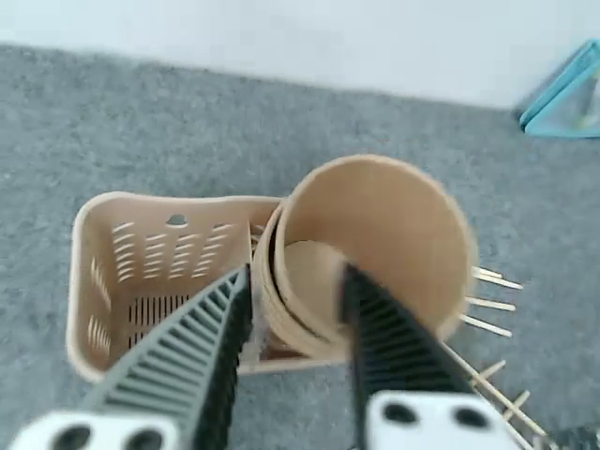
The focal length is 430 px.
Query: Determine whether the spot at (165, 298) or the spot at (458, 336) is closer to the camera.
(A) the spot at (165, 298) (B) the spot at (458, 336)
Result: (A) the spot at (165, 298)
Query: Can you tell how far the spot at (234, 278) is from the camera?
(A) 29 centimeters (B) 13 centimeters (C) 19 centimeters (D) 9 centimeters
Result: (B) 13 centimeters
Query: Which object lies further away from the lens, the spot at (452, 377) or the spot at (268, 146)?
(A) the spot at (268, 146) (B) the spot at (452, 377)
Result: (A) the spot at (268, 146)
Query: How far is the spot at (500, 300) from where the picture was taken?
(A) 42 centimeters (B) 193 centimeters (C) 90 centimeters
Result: (A) 42 centimeters
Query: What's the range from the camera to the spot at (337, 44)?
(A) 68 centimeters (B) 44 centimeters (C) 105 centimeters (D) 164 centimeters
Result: (B) 44 centimeters
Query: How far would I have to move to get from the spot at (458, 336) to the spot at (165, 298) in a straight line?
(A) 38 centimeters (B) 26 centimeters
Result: (B) 26 centimeters
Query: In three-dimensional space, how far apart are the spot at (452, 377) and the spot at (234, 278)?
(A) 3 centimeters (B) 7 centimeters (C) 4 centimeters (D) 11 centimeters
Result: (B) 7 centimeters
